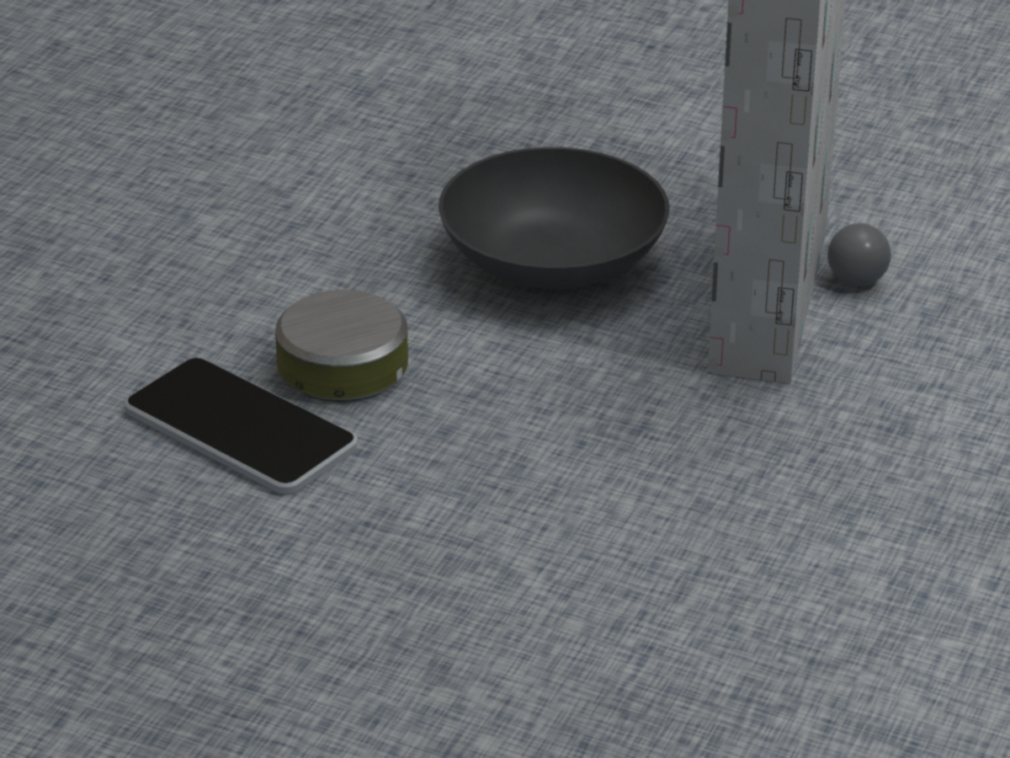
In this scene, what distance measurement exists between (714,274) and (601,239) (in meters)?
0.184

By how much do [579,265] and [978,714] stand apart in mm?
446

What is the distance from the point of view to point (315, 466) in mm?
1700

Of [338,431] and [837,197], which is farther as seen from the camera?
[837,197]

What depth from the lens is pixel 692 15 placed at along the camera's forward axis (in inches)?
86.75

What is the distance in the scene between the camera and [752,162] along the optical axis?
1.701 metres

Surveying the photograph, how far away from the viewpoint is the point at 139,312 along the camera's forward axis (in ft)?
6.078

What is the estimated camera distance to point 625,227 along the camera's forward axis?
192.0 cm

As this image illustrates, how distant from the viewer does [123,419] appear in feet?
5.754

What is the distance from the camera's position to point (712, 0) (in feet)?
7.300

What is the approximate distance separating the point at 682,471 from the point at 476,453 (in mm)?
128

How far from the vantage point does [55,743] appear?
4.947ft

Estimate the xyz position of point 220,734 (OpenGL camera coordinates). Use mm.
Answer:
(-155, -194, -1514)

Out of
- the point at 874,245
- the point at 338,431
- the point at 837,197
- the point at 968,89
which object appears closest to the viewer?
the point at 338,431

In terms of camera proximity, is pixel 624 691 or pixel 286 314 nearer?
pixel 624 691

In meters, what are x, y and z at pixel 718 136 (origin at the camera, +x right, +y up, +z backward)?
(0.157, 0.179, -2.048)

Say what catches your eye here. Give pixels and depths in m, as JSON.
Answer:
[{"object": "phone", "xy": [241, 425], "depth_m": 1.734}, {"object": "ball", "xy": [858, 254], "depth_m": 1.854}]

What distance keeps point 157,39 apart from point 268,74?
0.107 m
